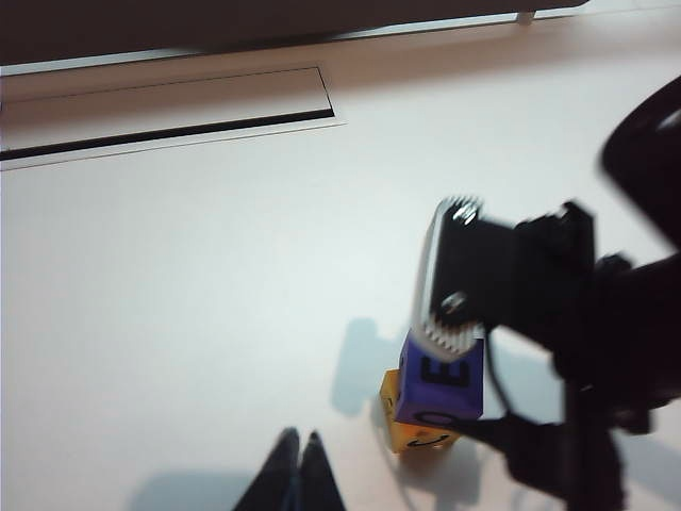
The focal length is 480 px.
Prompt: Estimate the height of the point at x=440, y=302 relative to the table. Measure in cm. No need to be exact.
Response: It's 23 centimeters up.

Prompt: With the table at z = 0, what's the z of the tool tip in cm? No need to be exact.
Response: The tips are 31 centimeters up.

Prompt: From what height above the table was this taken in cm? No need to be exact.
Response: It's 41 centimeters up.

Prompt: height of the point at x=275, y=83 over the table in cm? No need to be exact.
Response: Its height is 0 centimeters.

